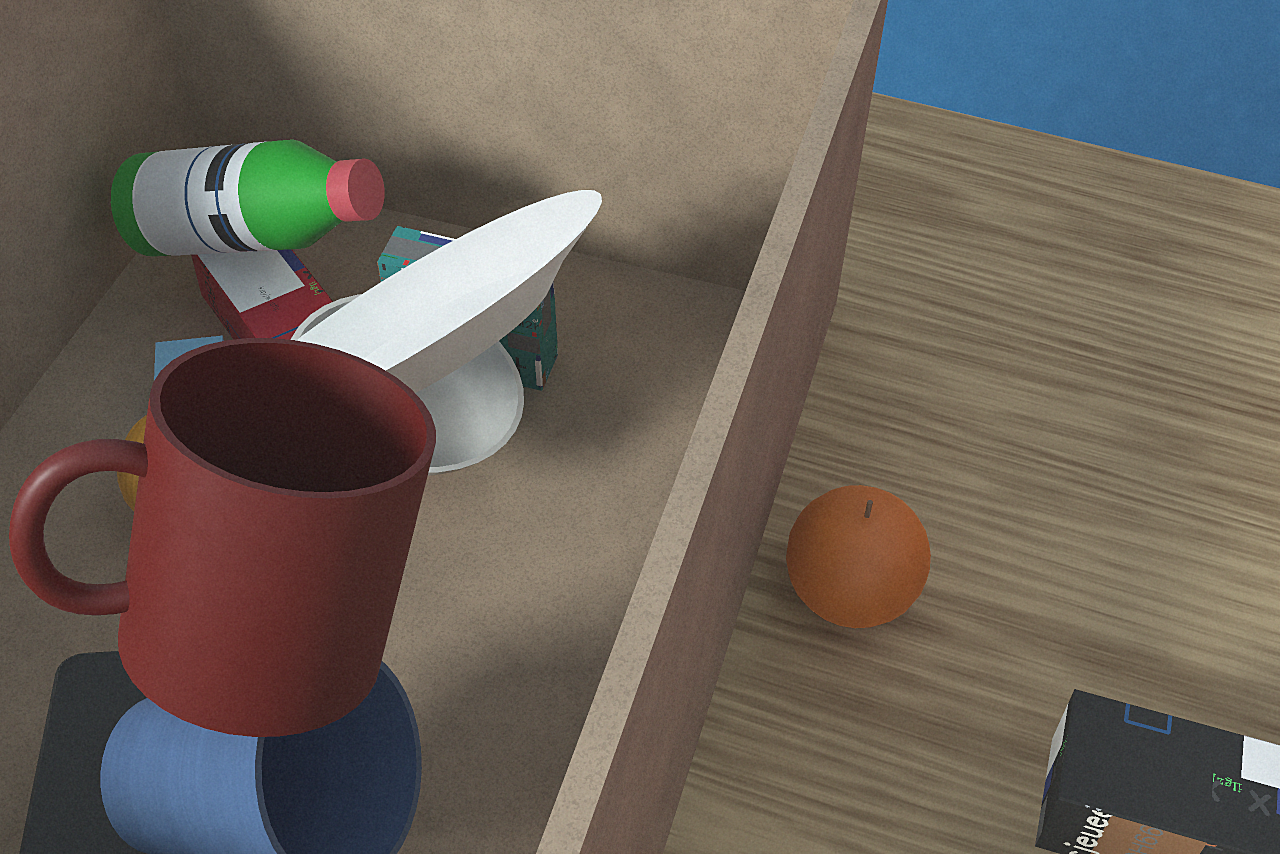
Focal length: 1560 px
the plate near <460, 293> z-depth (centimetres) = 72.2
the surface at <46, 568> depth from viewpoint (centimetres) = 48.1
the cup near <304, 782> or the bottle near <239, 198> nearer camera = cup
the mug near <244, 556> camera range (centimetres) = 46.1
distance from camera to the surface at <129, 825> (centimetres) = 56.1
straight-line distance the cup near <304, 782> to the surface at <410, 271> (centimetres) = 26.2
